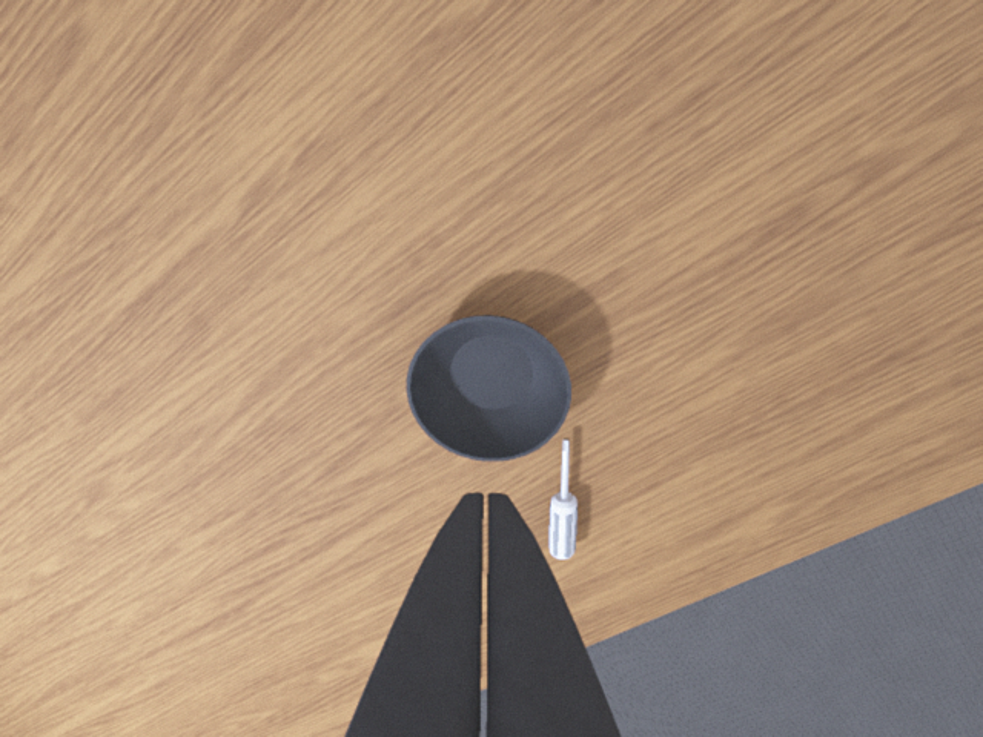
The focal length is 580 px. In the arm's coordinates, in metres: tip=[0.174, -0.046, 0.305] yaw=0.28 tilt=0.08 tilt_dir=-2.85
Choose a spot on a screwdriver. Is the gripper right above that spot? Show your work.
Screwdriver: at (562, 513)
Going straight down, the gripper lands at: (521, 231)
Error right in the image ≈ 0.043 m
Error up in the image ≈ -0.224 m
Image right, in the arm's axes = (cos(yaw), sin(yaw)) = (cos(0.28), sin(0.28)) = (0.961, 0.276)
Image up, in the arm's axes = (-sin(yaw), cos(yaw)) = (-0.276, 0.961)
Move = error right · image right + error up · image up = 0.043 · (0.961, 0.276) + (-0.224) · (-0.276, 0.961) = (0.103, -0.203) m
Target = tip + move = (0.174, -0.046) + (0.103, -0.203) = (0.277, -0.249) m
Length of the move = √(0.103² + (-0.203)²) = 0.228 m
Lined up (within 0.02 m)? 0.228 ≥ 0.02, so no
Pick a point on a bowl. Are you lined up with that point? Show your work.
Bowl: at (489, 389)
Going straight down, the gripper lands at: (521, 231)
Error right in the image ≈ -0.020 m
Error up in the image ≈ -0.121 m
Image right, in the arm's axes = (cos(yaw), sin(yaw)) = (cos(0.28), sin(0.28)) = (0.961, 0.276)
Image up, in the arm's axes = (-sin(yaw), cos(yaw)) = (-0.276, 0.961)
Move = error right · image right + error up · image up = -0.020 · (0.961, 0.276) + (-0.121) · (-0.276, 0.961) = (0.014, -0.122) m
Target = tip + move = (0.174, -0.046) + (0.014, -0.122) = (0.188, -0.168) m
Length of the move = √(0.014² + (-0.122)²) = 0.123 m
Lined up (within 0.02 m)? 0.123 ≥ 0.02, so no
